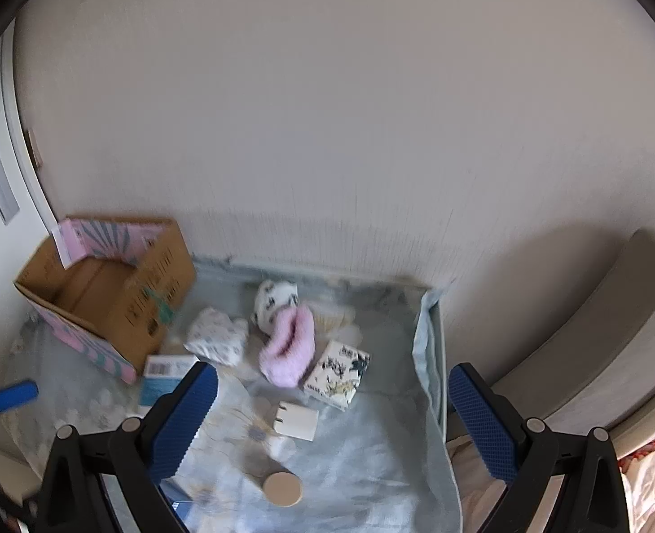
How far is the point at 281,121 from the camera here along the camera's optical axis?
0.217 meters

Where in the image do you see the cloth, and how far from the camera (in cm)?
[353, 497], 18.4 cm

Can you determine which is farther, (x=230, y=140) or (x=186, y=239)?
(x=186, y=239)

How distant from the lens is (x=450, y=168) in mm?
216

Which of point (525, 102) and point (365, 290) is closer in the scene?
point (525, 102)

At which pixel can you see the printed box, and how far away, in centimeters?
(338, 376), 25.2 centimeters

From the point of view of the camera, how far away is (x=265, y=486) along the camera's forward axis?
0.170m

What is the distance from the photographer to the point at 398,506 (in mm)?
175

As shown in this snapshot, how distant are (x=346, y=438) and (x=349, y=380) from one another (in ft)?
0.193

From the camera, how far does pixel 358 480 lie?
0.645 feet

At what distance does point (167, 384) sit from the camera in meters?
0.230

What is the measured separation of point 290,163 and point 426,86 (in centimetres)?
14.0

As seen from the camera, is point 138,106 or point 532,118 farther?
point 138,106

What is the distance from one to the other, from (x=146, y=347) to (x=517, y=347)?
522mm

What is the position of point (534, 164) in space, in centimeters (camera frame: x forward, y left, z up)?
(18.7, -18.6, 9.6)

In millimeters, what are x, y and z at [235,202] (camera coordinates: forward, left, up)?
(288, 102, 71)

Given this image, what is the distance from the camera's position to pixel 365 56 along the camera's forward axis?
0.167m

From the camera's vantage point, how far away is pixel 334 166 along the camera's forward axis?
240 millimetres

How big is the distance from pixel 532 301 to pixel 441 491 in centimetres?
25.8
